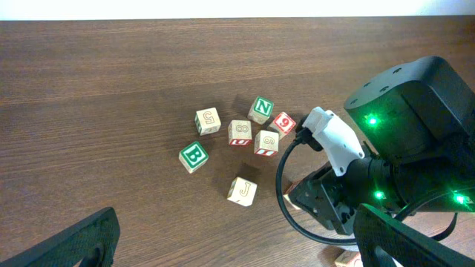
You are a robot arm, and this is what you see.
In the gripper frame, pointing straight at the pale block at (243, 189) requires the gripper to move down.
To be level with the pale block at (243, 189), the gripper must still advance 20 centimetres.
